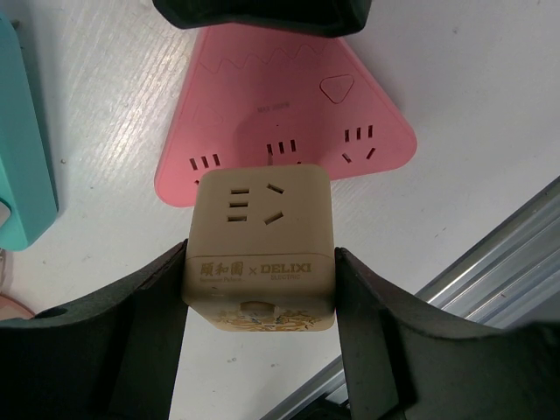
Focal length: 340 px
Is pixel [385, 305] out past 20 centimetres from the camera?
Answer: No
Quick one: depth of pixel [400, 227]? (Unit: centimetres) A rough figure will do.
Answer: 26
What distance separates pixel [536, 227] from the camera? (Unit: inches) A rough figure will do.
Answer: 10
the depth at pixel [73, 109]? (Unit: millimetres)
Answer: 198
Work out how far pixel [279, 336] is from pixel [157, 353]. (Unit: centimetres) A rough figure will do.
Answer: 22
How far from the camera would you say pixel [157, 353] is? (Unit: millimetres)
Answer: 103
